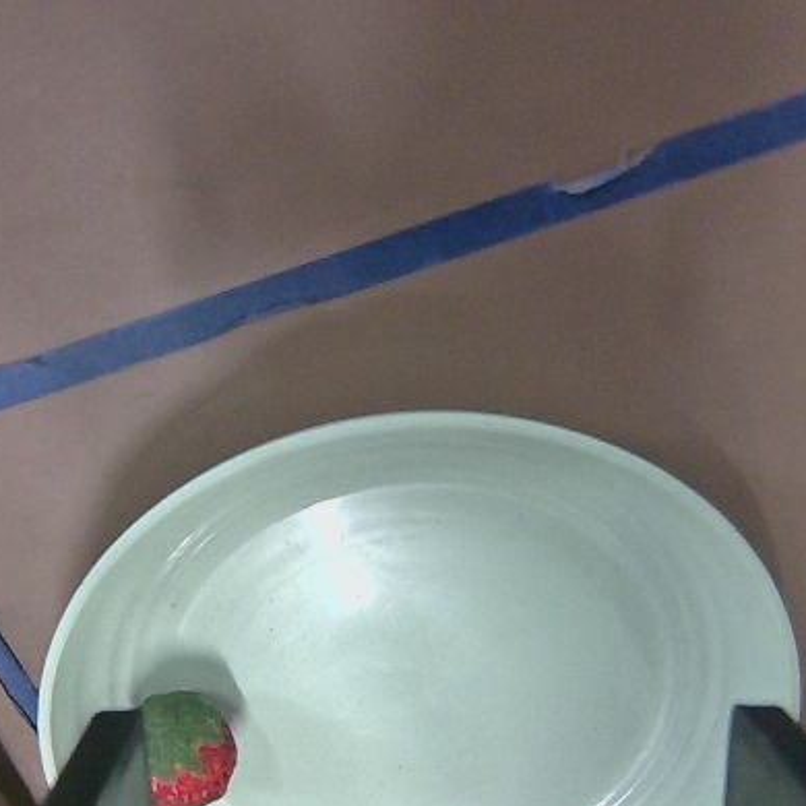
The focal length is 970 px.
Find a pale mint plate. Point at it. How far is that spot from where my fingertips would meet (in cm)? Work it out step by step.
Where the fingertips would meet: pixel (434, 728), depth ~ 15.9 cm
Pale mint plate: pixel (480, 639), depth ~ 25.8 cm
Forward = object depth - fingertip depth = 25.8 - 15.9 = 9.9 cm
Right of the fingertips ~ 1.9 cm
Down from the fingertips ~ 0.0 cm
Total distance = sqrt(forward**2 + right**2 + down**2) = sqrt(9.9**2 + 1.9**2 + 0.0**2) = 10.1 cm
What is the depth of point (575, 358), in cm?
22.6
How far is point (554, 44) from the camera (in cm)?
19.3
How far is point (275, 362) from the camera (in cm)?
22.5
